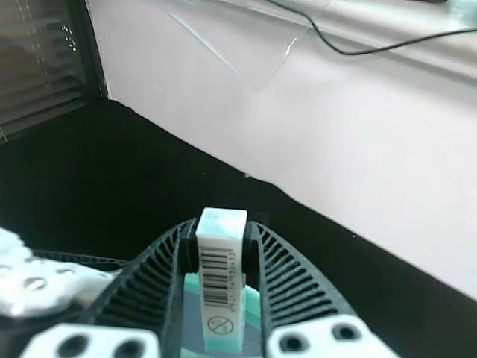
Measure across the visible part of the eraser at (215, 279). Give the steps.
True size: about 1.8 cm
Edges: (199, 279), (244, 280)
Size in the image = sqrt((244 - 199)^2 + (280 - 279)^2) = 45 px
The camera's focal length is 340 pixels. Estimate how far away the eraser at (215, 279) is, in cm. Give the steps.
Depth = focal length * true size / size in the image = 340 * 1.8 / 45 = 13.6 cm
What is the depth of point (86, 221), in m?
0.46
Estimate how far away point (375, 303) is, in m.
0.39
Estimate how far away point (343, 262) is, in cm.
43.0
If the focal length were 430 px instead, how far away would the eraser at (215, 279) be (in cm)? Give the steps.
Depth = focal length * true size / size in the image = 430 * 1.8 / 45 = 17.2 cm
